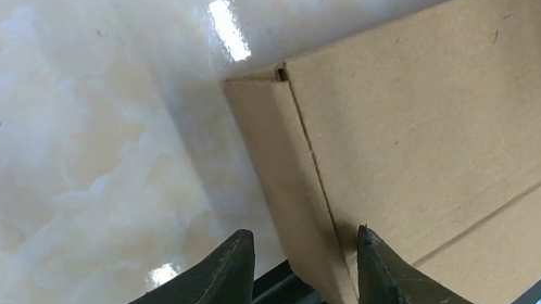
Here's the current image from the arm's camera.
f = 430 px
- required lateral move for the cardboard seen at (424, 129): Right.
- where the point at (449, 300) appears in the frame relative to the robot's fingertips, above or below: Below.
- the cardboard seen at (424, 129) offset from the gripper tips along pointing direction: 0.035 m.
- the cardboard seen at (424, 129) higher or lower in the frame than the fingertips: Higher.
